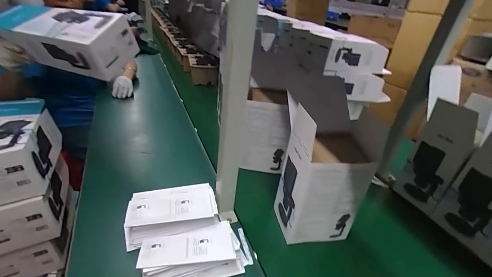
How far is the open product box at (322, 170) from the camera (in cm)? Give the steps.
Edge pixels: (336, 77), (317, 242)
Physical size ≈ 36.9 cm
Size in pixels = √((336 - 317)² + (242 - 77)²) = 166 px
Focal length ≈ 260 px
Distance from the camera = focal length · physical size / size in pixels = 260 · 36.9 / 166 = 57.8 cm
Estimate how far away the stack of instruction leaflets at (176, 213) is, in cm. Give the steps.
Edge pixels: (123, 225), (214, 196)
Physical size ≈ 21.9 cm
Size in pixels = √((214 - 123)² + (225 - 196)²) = 96 px
Distance from the camera = focal length · physical size / size in pixels = 260 · 21.9 / 96 = 59.3 cm
